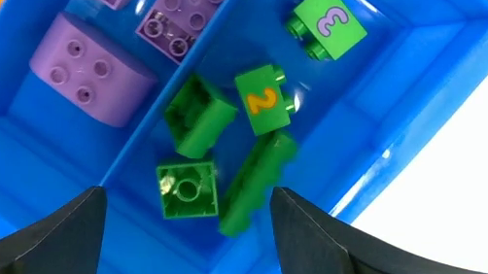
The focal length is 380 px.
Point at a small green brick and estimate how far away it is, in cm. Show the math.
Pixel: (199, 113)
Edges: (175, 145), (218, 89)
Span in the image = √((218 − 175)² + (145 − 89)²) = 71 px
Real span ≈ 3.8 cm
Depth = focal length × real span ÷ span in the image = 380 × 3.8 ÷ 71 = 20.3 cm
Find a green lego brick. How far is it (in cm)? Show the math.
Pixel: (260, 173)
Edges: (223, 232), (285, 132)
Span in the image = √((285 − 223)² + (232 − 132)²) = 118 px
Real span ≈ 6.7 cm
Depth = focal length × real span ÷ span in the image = 380 × 6.7 ÷ 118 = 21.6 cm
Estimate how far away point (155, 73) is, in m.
0.217
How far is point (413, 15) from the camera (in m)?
0.174
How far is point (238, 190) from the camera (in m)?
0.215
